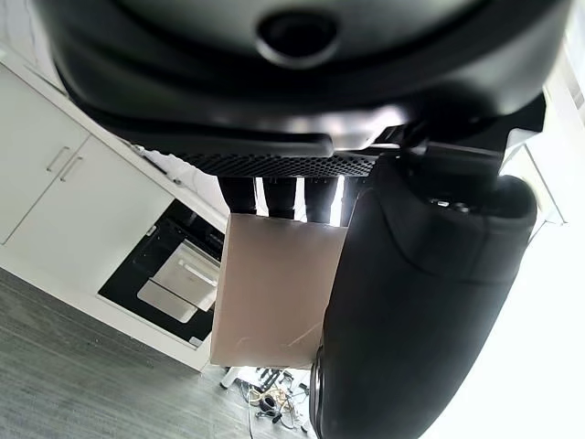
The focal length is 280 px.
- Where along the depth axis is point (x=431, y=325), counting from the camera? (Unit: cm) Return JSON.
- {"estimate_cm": 6.3}
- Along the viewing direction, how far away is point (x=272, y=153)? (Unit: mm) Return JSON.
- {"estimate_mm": 65}
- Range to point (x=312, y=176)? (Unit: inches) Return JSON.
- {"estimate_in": 3.5}
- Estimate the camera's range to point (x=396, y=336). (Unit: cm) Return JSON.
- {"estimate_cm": 6.7}
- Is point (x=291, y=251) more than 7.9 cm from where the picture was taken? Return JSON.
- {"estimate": true}
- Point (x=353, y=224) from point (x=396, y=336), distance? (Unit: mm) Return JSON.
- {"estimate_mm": 29}
